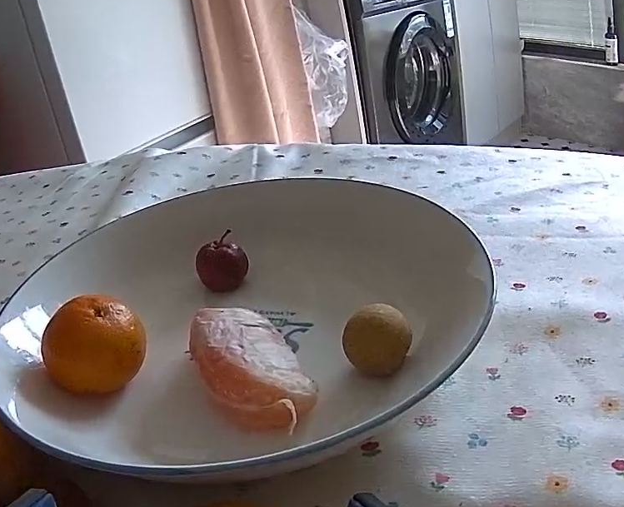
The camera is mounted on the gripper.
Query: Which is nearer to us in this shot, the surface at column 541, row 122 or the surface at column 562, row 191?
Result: the surface at column 562, row 191
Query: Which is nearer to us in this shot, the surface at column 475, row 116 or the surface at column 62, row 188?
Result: the surface at column 62, row 188
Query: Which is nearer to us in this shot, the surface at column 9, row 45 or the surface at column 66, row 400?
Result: the surface at column 66, row 400
